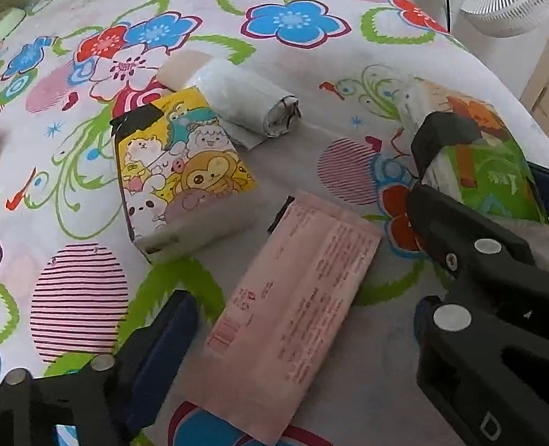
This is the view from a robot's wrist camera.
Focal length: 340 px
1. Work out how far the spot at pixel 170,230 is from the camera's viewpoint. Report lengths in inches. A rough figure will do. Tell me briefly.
Approximately 5 in.
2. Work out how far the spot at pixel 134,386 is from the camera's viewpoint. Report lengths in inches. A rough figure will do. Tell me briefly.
Approximately 3 in.
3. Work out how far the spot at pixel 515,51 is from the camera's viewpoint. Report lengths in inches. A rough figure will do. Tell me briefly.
Approximately 31 in.
